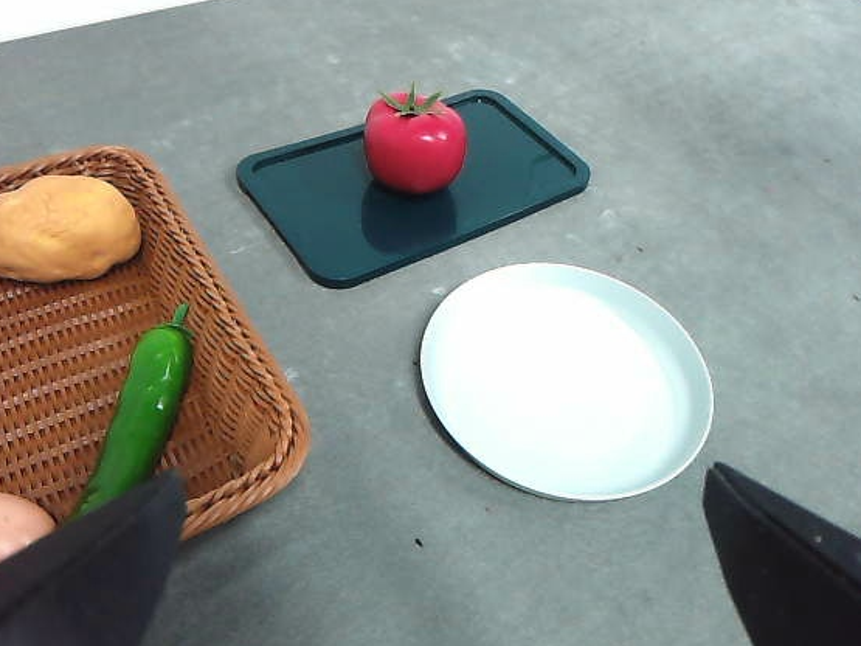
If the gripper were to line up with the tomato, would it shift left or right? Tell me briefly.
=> Confirmed: left.
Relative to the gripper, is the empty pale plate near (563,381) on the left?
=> Nope
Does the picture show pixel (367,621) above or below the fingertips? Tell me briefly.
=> In the picture, pixel (367,621) is below the fingertips.
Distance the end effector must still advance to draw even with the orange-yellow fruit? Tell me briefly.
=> The orange-yellow fruit: 30.8 centimetres.
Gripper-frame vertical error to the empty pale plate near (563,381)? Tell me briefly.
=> It's 13.0 centimetres down.
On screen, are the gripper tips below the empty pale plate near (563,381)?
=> Yep.
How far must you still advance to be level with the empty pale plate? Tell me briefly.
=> Still 31.4 centimetres.
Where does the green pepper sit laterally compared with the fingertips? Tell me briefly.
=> 16.2 centimetres left, roughly.
